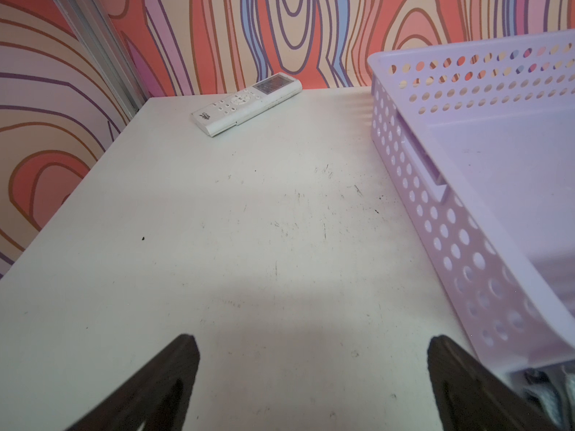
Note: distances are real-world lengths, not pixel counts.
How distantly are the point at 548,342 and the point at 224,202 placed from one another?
23.9 centimetres

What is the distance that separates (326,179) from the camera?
252 mm

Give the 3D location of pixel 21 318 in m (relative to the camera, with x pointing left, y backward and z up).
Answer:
(0.199, -0.205, -0.073)

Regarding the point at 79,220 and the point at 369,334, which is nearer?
the point at 369,334

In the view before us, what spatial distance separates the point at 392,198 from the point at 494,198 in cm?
9.2

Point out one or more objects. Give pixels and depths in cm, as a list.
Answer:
- basket (528, 155): 23.3 cm
- remote (246, 102): 33.8 cm

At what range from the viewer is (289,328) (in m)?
0.169

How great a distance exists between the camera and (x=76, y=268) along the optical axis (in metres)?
0.228

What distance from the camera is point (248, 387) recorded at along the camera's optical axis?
6.02 inches

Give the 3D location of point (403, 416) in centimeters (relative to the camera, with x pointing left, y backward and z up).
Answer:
(-6.5, -13.2, -10.5)

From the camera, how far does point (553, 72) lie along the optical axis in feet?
0.790

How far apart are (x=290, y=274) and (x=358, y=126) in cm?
20.4

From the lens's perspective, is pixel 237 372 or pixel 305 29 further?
pixel 305 29

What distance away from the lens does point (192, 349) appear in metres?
0.151

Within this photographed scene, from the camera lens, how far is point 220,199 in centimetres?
25.5

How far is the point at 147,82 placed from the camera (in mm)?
430

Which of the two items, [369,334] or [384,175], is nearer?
[369,334]

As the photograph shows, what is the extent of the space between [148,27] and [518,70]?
485 millimetres
